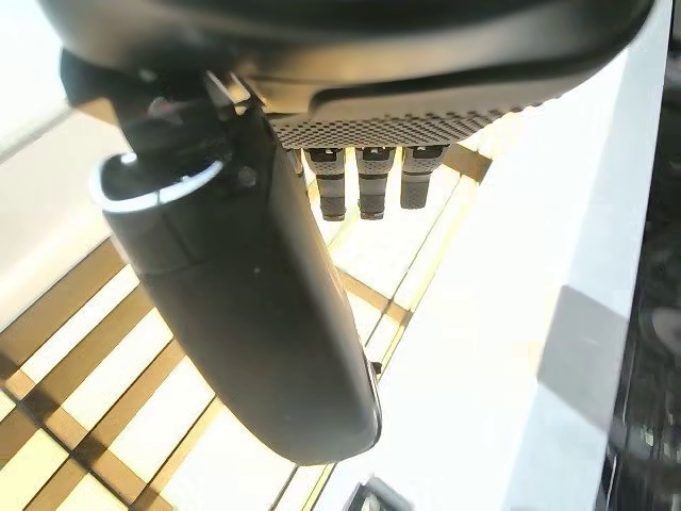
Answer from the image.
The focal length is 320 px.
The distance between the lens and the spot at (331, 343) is seven centimetres.
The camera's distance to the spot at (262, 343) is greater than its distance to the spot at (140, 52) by two centimetres.
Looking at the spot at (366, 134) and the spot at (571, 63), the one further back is the spot at (366, 134).
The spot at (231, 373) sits seven centimetres from the camera.
